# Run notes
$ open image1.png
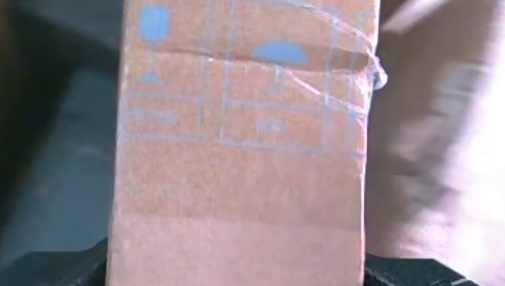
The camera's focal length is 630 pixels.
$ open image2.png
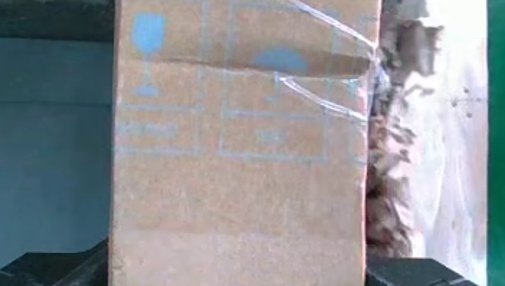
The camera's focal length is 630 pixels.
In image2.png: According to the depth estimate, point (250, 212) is 4.9 inches from the camera.
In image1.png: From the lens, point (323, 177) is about 5.0 inches away.
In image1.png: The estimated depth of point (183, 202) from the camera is 4.8 inches.
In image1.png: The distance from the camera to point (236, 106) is 4.9 inches.
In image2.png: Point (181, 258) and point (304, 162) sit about 1.2 inches from each other.
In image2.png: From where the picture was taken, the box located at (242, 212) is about 4.9 inches away.
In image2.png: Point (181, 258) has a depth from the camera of 4.8 inches.
